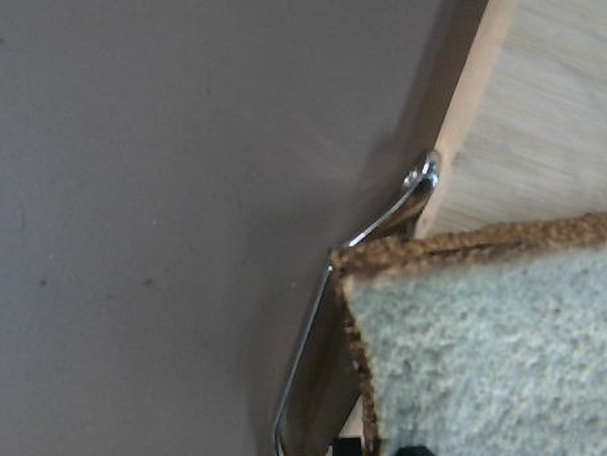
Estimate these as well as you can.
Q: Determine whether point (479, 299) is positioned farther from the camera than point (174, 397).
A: no
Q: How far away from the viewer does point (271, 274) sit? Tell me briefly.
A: About 16.0 centimetres.
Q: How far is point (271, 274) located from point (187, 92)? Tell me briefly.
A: Roughly 5.0 centimetres.
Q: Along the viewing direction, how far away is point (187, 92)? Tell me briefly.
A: Around 14.7 centimetres.
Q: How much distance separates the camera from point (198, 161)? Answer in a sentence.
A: I'd estimate 15.2 centimetres.
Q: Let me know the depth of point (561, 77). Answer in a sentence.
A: It's about 14.3 centimetres away.
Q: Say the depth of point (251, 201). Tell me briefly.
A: About 15.5 centimetres from the camera.
